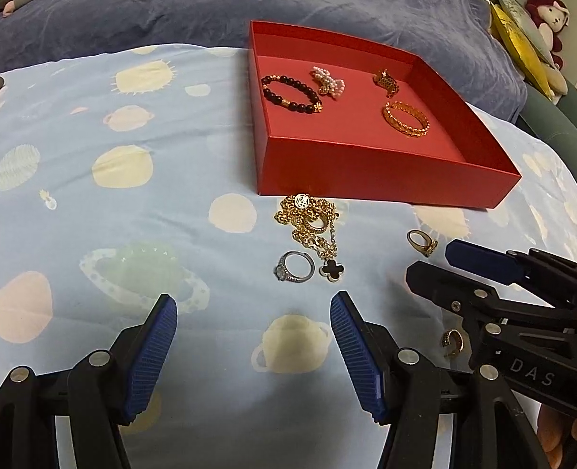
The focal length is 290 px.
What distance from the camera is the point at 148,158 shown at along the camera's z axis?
0.614 feet

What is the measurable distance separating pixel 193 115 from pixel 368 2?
936 mm

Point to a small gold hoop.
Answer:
(453, 342)

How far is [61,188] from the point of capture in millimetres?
155

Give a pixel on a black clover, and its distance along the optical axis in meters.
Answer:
[332,270], 0.172 meters

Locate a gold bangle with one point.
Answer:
(406, 119)

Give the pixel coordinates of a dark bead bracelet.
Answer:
(290, 93)

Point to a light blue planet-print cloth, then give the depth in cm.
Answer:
(87, 215), 15.0 cm

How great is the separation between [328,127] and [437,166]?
10.9 cm

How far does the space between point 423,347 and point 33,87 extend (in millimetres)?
440

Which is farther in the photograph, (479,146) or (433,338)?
(479,146)

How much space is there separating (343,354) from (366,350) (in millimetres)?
23

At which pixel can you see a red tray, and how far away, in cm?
(353, 180), 19.1 cm

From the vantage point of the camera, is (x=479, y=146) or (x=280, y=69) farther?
(x=280, y=69)

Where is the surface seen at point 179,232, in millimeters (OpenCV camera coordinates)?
(-62, -1, 162)

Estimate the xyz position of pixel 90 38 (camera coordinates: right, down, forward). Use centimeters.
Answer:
(-50.2, -51.7, 51.1)

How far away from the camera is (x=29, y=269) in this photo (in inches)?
4.77

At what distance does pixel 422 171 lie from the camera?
189mm

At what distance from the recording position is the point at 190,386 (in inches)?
4.65

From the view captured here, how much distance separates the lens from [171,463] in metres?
0.09

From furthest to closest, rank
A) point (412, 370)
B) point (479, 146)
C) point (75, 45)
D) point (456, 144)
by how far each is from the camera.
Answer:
1. point (75, 45)
2. point (456, 144)
3. point (479, 146)
4. point (412, 370)

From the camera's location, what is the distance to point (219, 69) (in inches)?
10.85

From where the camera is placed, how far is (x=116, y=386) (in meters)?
0.06
